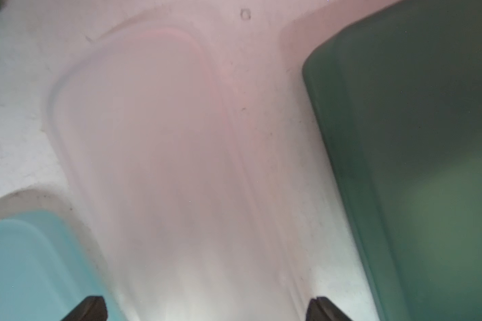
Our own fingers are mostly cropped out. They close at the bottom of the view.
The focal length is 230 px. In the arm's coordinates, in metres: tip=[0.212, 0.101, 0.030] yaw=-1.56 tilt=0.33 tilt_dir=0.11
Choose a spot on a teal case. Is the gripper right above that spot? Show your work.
Teal case: at (1, 277)
Where the gripper would land: (217, 276)
Gap right in the picture ≈ -0.101 m
Gap up in the picture ≈ 0.006 m
Picture right, in the arm's axes = (cos(yaw), sin(yaw)) = (cos(-1.56), sin(-1.56)) = (0.011, -1.000)
Picture up, in the arm's axes = (-sin(yaw), cos(yaw)) = (1.000, 0.011)
Move = gap right × picture right + gap up × picture up = -0.101 × (0.011, -1.000) + 0.006 × (1.000, 0.011) = (0.005, 0.101) m
Goal = tip + move = (0.212, 0.101) + (0.005, 0.101) = (0.217, 0.202) m
Distance to move = √(0.005² + 0.101²) = 0.101 m
Lined up (within 0.02 m)? 0.101 ≥ 0.02, so no
